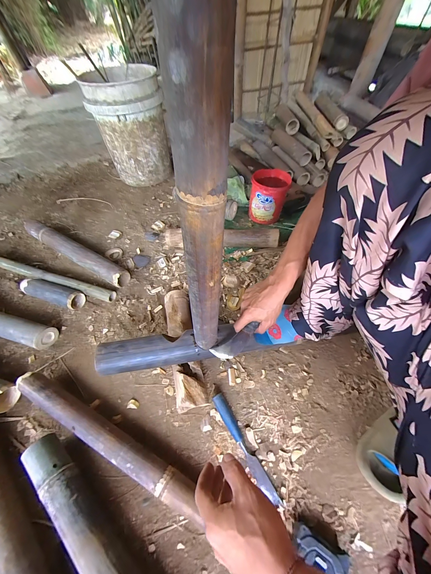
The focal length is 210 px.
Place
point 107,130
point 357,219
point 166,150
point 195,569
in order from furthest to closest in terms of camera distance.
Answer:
point 166,150 → point 107,130 → point 195,569 → point 357,219

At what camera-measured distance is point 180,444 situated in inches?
18.52

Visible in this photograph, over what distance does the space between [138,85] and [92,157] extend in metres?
0.552

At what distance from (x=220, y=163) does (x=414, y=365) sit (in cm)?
36.6

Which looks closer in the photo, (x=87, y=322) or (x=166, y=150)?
(x=87, y=322)

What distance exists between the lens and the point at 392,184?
0.592 feet

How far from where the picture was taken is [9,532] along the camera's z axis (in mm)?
375

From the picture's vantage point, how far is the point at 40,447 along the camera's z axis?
428mm

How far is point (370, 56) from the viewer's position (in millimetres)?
1391

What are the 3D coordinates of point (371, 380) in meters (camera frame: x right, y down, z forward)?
(0.386, 0.231, 0.531)

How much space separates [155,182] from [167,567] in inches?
47.01

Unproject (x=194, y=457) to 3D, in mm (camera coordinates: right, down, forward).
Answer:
(-44, 362, 454)

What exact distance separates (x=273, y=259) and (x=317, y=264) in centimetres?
44.3

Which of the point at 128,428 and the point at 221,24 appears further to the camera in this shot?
the point at 128,428

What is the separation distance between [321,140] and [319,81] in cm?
150.5

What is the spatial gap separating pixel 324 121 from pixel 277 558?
1.338 metres

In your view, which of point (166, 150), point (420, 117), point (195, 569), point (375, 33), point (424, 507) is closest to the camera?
point (420, 117)

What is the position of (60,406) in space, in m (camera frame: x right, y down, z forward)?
(-0.340, 0.263, 0.471)

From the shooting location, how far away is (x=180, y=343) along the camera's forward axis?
0.488m

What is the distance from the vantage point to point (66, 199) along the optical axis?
38.73 inches

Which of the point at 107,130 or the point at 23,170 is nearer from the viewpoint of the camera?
the point at 107,130

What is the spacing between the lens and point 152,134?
2.845ft

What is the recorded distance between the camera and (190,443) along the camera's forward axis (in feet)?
1.540
